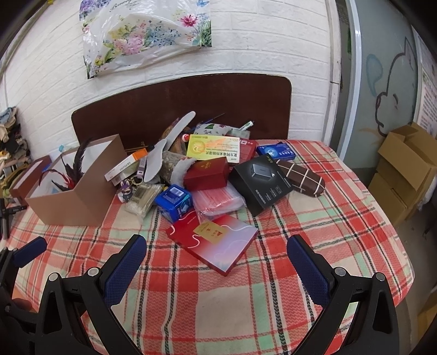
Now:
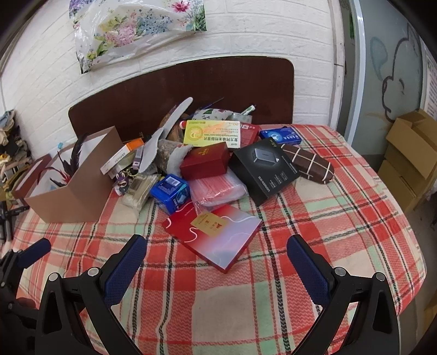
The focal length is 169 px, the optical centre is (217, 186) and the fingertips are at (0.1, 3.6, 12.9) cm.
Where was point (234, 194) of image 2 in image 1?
[233, 205]
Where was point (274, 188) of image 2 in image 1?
[269, 200]
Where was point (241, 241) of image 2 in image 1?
[239, 248]
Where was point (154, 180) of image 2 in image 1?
[159, 190]
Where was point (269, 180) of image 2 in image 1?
[265, 193]
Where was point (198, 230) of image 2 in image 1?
[200, 237]
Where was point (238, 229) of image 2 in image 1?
[236, 237]
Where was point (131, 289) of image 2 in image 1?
[135, 290]
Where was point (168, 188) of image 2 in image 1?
[173, 197]
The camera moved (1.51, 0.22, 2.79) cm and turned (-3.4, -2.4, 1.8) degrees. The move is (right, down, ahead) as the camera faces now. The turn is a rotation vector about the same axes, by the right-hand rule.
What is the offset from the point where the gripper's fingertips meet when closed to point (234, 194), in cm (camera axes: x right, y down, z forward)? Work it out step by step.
In image 1: (233, 205)
Lens distortion: small
With the camera's turn undone = (233, 205) rotated by (3.4, 2.4, -1.8) degrees = (241, 194)
Shift in x = 241 − 234 = 7 px, too small to triangulate
Estimated depth ≈ 27.1 cm
Right of the camera = (x − centre x) × depth / focal length = (234 − 217) × 27.1 / 169 = 2.7 cm
Down from the camera = (y − centre y) × depth / focal length = (194 − 186) × 27.1 / 169 = 1.3 cm
From the fingertips = (right, down, depth) − fingertips = (2.7, 1.3, 27.1) − (0.1, 3.6, 12.9) = (2.6, -2.3, 14.2) cm
Between the fingers? no
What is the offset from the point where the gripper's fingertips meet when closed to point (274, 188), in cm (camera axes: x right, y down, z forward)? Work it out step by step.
In image 1: (269, 200)
Lens distortion: small
With the camera's turn undone = (269, 200) rotated by (3.4, 2.4, -1.8) degrees = (277, 188)
Shift in x = 277 − 274 = 3 px, too small to triangulate
Estimated depth ≈ 26.8 cm
Right of the camera ≈ 9.4 cm
Down from the camera ≈ 0.4 cm
From the fingertips = (right, down, depth) − fingertips = (9.4, 0.4, 26.8) − (0.1, 3.6, 12.9) = (9.3, -3.2, 13.9) cm
Between the fingers? no
